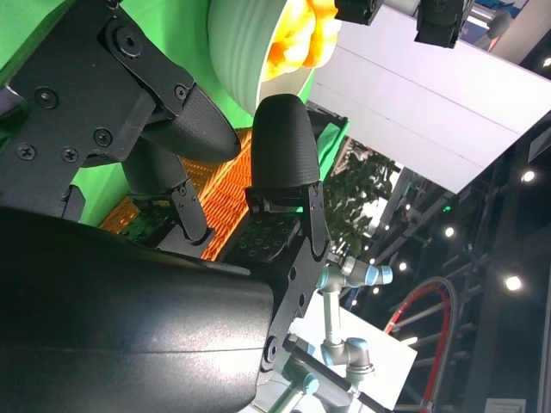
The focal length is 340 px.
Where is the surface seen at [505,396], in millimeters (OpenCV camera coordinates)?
(1948, 1646, 2856)

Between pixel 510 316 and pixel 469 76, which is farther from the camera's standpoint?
pixel 510 316

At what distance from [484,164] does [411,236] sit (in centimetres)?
322.1

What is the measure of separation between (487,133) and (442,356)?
8.769 feet

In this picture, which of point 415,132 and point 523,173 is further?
point 523,173

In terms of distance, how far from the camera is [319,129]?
1.244 m

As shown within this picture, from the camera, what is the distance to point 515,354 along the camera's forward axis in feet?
9.874

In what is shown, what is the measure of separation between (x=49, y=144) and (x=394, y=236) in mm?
5858

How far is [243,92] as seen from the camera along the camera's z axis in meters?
0.358

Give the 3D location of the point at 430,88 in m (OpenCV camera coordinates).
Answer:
(1.054, -0.828, 2.334)

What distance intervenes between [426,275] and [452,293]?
826mm

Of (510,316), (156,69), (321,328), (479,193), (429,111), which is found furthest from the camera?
(479,193)

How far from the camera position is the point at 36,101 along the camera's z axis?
2.29 inches

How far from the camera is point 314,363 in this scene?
92.8 centimetres

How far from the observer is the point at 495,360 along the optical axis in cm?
315.3

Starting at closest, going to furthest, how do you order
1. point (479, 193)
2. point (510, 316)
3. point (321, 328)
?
point (321, 328) → point (510, 316) → point (479, 193)

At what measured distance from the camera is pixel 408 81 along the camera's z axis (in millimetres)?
2378

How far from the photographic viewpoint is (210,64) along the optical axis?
399 mm

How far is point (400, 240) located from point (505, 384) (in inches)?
110.29

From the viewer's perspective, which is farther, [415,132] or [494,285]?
[494,285]

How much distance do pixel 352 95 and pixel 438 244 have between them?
3.448 m

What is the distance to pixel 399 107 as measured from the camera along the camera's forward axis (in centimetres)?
253.4

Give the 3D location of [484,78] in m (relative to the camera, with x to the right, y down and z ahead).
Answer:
(1.308, -0.816, 2.119)
